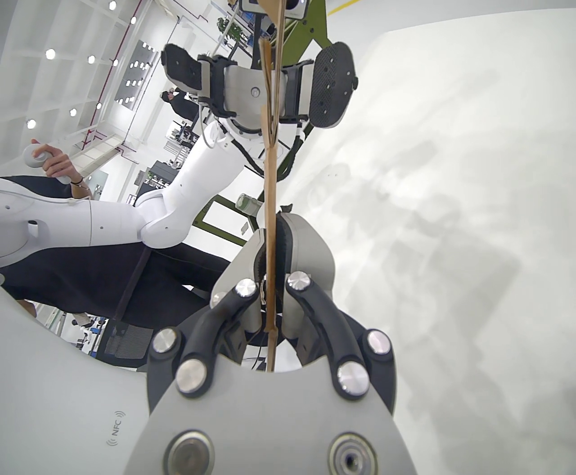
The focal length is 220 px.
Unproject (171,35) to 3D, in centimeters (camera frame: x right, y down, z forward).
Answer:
(-248.8, -430.7, 467.8)

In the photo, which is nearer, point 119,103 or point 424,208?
point 424,208

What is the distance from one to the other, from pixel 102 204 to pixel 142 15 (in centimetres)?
664.7

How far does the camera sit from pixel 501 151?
0.745 feet

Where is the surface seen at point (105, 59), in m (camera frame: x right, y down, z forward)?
(-3.773, -3.574, 4.360)

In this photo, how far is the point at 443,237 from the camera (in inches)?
9.82

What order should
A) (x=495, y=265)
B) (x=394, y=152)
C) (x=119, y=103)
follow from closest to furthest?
(x=495, y=265)
(x=394, y=152)
(x=119, y=103)

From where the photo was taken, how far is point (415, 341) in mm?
234

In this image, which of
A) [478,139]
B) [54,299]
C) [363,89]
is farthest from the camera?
[54,299]

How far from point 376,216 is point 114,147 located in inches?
251.48

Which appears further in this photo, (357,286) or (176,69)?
(357,286)

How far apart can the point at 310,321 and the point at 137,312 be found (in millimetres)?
762

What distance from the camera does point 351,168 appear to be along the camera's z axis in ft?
1.405

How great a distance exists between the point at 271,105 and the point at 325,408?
0.371ft

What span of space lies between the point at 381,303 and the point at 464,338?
97 mm

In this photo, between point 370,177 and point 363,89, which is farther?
point 363,89

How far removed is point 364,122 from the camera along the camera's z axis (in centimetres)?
44.2

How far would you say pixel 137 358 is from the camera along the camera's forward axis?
1.069m

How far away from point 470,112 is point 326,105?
0.244m

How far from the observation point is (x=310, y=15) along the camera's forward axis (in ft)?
1.682

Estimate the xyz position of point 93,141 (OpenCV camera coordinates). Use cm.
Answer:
(-432.6, -192.8, 479.8)

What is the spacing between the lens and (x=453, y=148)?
0.276 meters

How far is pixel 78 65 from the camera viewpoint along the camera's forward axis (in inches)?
148.34
